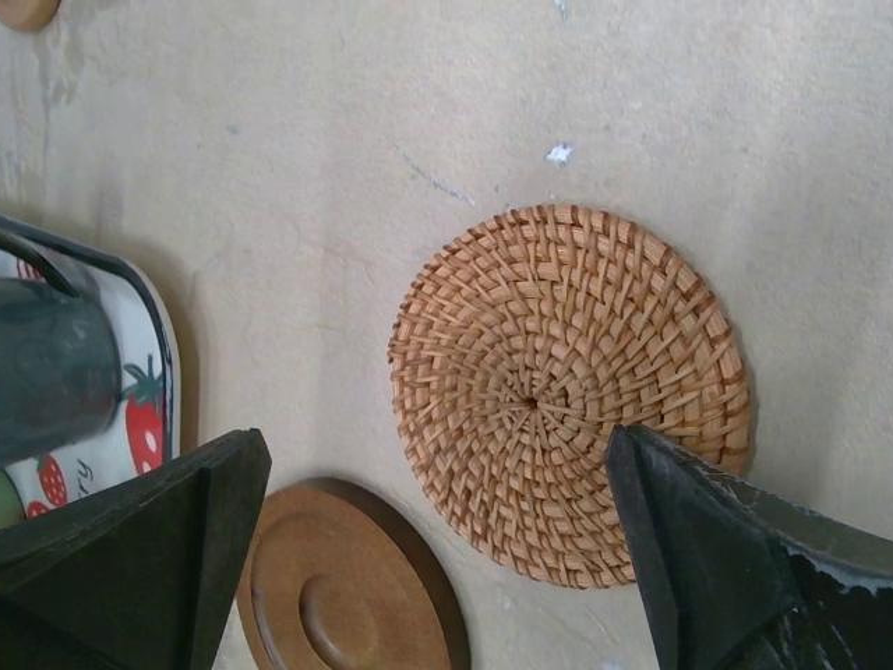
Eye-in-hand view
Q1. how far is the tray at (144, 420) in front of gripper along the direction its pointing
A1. 8.2 cm.

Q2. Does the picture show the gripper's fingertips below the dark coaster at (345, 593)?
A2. No.

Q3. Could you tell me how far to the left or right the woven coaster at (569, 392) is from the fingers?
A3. 3.4 cm to the right.

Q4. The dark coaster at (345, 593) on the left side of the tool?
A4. Yes.

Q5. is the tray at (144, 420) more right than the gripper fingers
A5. No.

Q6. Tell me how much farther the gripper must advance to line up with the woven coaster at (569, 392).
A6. 1.8 cm.

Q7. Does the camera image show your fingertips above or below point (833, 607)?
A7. Above.

